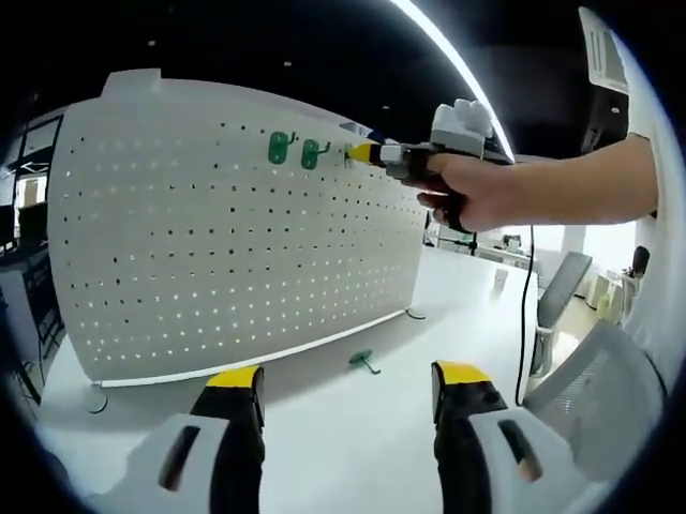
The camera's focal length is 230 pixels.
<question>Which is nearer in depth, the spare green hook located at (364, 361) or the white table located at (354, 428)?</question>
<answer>The nearer one is the white table.</answer>
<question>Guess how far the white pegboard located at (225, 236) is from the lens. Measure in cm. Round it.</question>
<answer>It's about 25 cm away.</answer>
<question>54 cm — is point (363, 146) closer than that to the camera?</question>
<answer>yes</answer>
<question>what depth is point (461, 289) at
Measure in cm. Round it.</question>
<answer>Somewhere near 81 cm.</answer>
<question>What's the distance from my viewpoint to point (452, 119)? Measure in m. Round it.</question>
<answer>Roughly 0.20 m from the viewpoint.</answer>
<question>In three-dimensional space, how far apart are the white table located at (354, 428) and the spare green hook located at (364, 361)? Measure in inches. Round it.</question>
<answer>6 in</answer>
